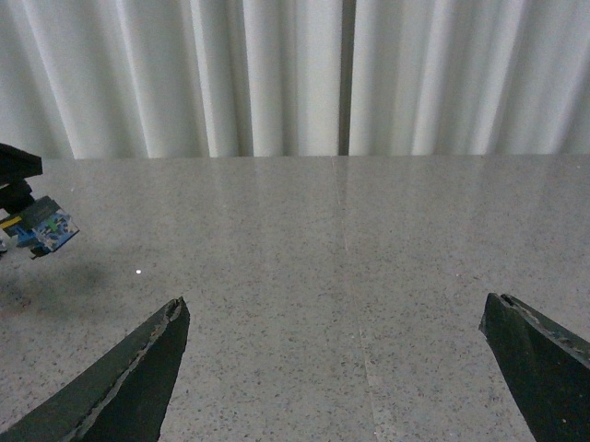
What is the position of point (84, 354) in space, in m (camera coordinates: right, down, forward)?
(-0.168, 0.104, 0.290)

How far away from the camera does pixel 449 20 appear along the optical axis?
577 mm

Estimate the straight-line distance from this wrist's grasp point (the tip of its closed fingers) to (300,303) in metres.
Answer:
0.24

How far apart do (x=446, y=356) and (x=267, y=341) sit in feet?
0.47

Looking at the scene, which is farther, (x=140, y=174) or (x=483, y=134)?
(x=483, y=134)

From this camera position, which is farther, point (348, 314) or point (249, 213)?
point (249, 213)

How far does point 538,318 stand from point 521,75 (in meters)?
0.71

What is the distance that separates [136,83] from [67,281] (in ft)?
1.30

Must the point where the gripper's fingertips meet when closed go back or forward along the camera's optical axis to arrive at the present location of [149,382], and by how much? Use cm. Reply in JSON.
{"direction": "back", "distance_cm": 2.2}

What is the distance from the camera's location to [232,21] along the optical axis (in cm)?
60.3

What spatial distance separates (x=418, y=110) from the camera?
2.160 ft

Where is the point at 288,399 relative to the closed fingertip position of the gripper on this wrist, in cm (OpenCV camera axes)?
(-1.3, 9.9, 15.5)

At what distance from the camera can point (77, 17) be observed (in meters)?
0.60

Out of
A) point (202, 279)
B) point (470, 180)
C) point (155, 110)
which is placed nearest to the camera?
point (202, 279)

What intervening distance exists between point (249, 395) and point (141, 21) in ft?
1.96

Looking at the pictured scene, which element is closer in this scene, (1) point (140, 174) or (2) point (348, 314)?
(2) point (348, 314)

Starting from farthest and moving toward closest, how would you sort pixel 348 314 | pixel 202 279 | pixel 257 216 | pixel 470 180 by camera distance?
pixel 470 180 → pixel 257 216 → pixel 202 279 → pixel 348 314

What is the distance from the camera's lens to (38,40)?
0.59m

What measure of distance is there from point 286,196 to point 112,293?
0.872 ft

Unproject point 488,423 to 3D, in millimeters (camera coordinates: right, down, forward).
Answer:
(126, 130, 238)

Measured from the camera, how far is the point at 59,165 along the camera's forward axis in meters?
0.66

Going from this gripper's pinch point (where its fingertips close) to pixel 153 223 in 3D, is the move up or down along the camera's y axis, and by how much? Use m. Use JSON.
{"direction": "up", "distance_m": 0.025}

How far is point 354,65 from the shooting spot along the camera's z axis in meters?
0.62

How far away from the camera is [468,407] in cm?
24.8

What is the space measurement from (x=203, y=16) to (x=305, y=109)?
22.3cm

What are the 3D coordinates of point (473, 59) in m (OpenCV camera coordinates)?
(0.307, -0.286, 0.627)

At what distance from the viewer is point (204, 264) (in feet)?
1.29
